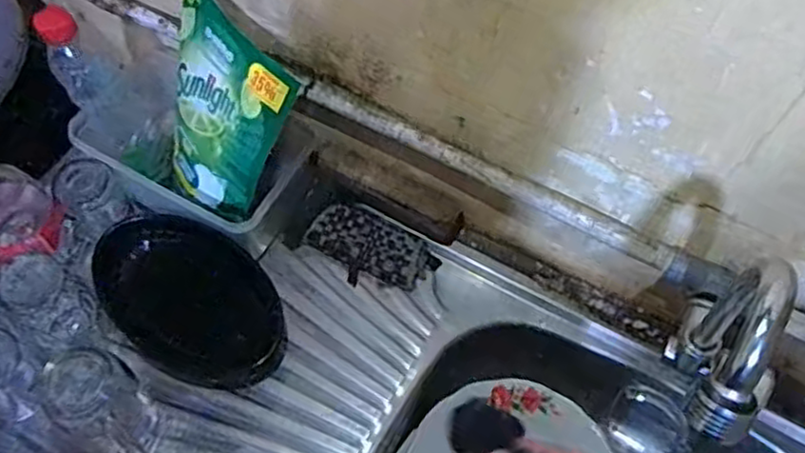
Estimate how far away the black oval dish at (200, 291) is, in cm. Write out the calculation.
Opposite edges: (98, 301), (281, 301)
True size ≈ 19.4 cm
Size in pixels = 281 - 98 = 183 px
Focal length ≈ 700 px
Distance = focal length * true size / size in pixels = 700 * 19.4 / 183 = 74.2 cm
